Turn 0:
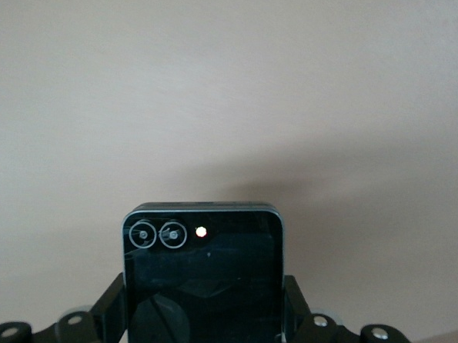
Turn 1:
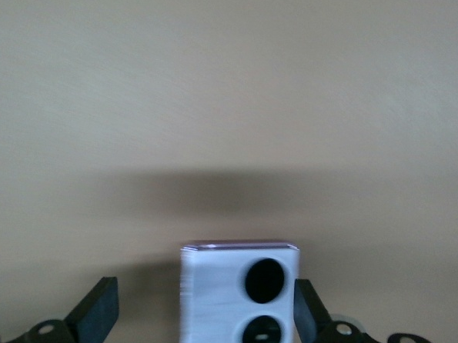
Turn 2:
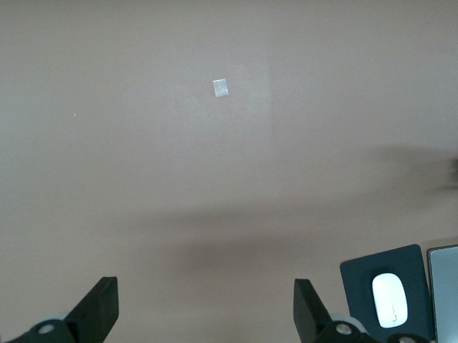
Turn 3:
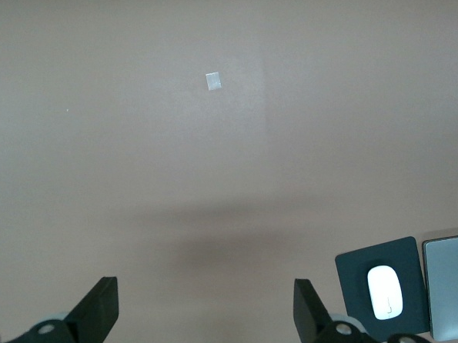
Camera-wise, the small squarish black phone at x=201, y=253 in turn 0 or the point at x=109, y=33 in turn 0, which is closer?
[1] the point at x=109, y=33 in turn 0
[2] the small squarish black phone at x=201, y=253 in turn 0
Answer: 2
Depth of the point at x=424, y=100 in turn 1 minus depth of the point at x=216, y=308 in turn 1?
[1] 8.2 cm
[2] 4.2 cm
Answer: 2
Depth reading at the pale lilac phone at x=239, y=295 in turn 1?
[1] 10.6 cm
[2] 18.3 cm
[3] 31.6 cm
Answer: 2
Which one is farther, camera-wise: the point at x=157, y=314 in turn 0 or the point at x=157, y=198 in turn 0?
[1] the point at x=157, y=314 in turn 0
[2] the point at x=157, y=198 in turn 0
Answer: 2
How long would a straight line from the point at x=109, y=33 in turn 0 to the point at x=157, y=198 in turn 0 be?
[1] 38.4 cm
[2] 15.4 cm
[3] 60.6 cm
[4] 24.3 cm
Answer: 2
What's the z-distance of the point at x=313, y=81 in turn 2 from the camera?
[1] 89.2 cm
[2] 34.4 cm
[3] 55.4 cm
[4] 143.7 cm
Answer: 3
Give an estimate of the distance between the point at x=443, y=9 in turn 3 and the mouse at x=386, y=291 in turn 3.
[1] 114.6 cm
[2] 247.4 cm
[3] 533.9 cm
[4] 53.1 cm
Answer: 4
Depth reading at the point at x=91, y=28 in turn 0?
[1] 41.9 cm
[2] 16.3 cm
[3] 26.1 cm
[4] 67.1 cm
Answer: 3
